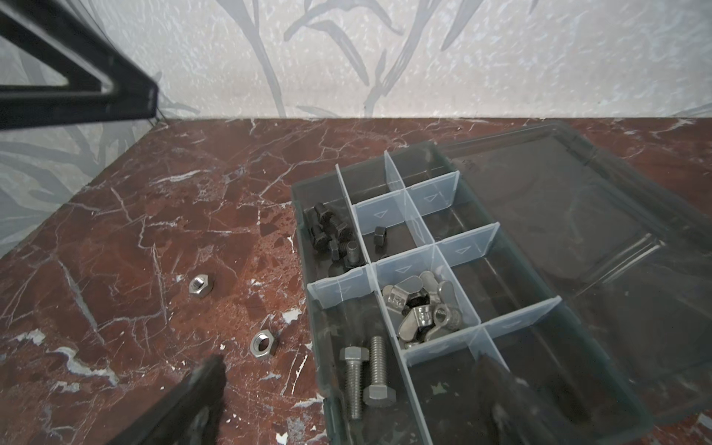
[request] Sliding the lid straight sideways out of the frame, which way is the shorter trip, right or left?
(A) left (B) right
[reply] B
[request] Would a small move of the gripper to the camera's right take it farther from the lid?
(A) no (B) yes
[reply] A
